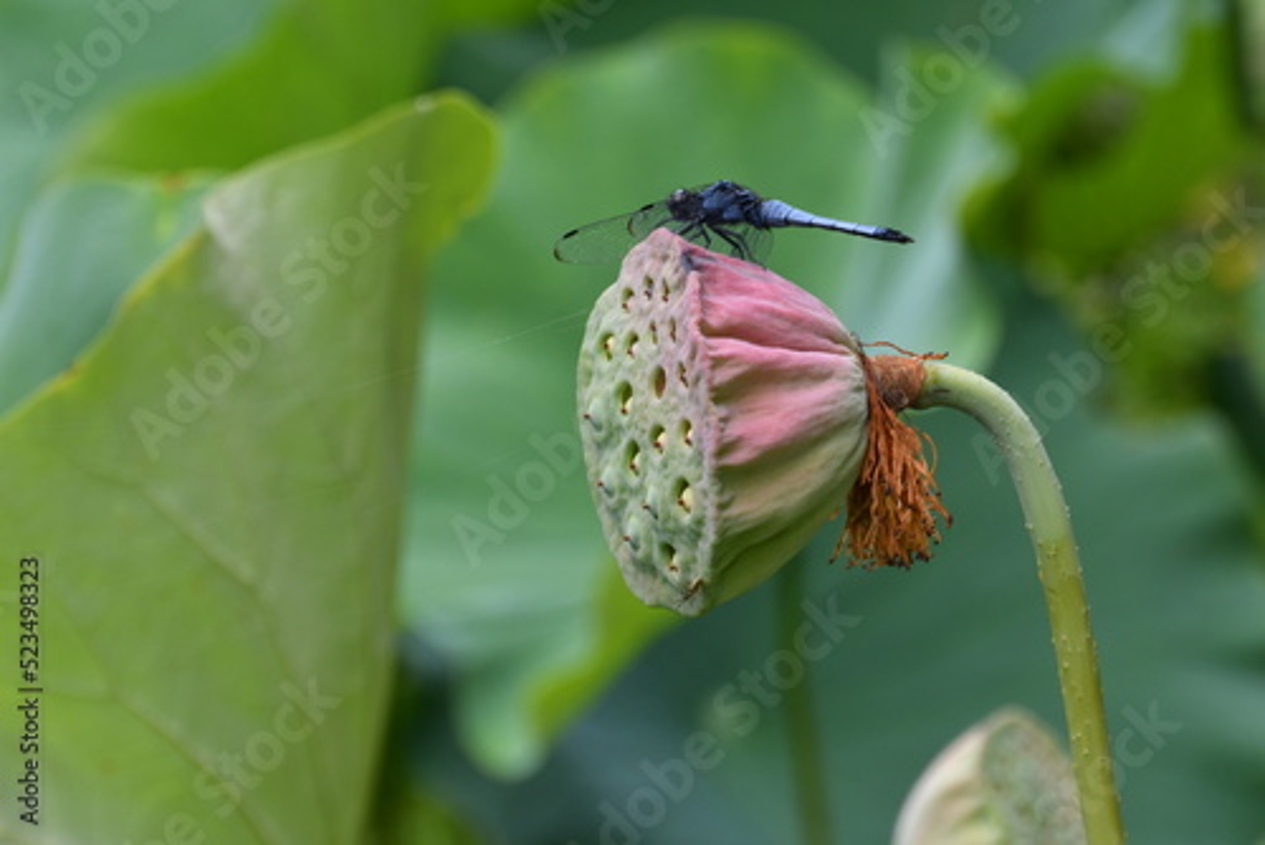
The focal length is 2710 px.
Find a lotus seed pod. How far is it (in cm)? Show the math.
Pixel: (712, 418)
Edge pixels: (707, 251), (712, 605)
Span in pixels = √((712 − 707)² + (605 − 251)²) = 354 px
Physical span ≈ 7.0 cm
Distance from the camera = focal length × physical span / span in pixels = 2710 × 7.0 / 354 = 53.6 cm
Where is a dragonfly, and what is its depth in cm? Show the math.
Pixel: (707, 223)
Edge pixels: (555, 244), (909, 236)
Span in pixels = √((909 − 555)² + (244 − 236)²) = 354 px
Physical span ≈ 7.5 cm
Distance from the camera = focal length × physical span / span in pixels = 2710 × 7.5 / 354 = 57.4 cm
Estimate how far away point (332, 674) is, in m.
0.79
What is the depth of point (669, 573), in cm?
53.8
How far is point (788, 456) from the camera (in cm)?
53.4
